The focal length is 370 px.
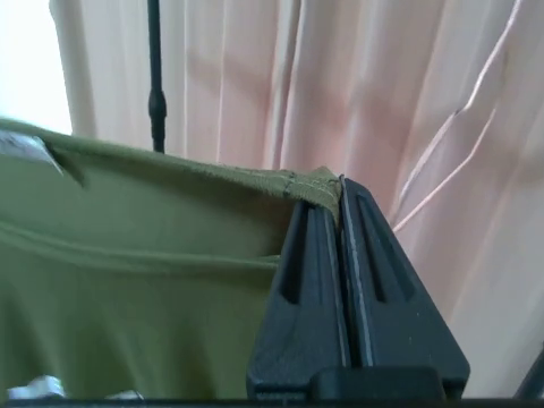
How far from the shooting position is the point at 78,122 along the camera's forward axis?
1432 millimetres

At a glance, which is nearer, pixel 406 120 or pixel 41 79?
pixel 406 120

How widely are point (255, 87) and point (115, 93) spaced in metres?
0.59

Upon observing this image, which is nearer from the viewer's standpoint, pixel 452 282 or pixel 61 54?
pixel 452 282

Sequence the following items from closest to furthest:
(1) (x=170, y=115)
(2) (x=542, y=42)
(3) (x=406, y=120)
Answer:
(2) (x=542, y=42), (3) (x=406, y=120), (1) (x=170, y=115)

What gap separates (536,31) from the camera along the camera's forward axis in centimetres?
48.5

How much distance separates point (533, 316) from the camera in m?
0.63

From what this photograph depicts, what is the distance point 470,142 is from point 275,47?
0.43m

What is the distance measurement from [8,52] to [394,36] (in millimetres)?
1442

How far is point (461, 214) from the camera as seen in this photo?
25.38 inches

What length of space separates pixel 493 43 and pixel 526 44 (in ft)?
0.14

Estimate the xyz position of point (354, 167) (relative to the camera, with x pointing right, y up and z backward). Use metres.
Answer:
(0.171, 0.075, -0.746)

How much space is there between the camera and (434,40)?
569 mm

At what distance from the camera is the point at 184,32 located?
0.90 meters

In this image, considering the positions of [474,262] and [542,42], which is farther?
[474,262]

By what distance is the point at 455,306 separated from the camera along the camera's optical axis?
2.344ft

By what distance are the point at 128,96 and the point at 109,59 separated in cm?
12.2

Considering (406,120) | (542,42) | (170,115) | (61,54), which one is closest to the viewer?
(542,42)

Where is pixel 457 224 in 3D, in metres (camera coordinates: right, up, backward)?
(0.347, -0.040, -0.658)

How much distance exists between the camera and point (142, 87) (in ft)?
3.61

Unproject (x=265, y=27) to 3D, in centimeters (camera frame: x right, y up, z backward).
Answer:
(-1.0, 36.2, -76.3)

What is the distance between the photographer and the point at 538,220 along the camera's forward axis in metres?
0.57
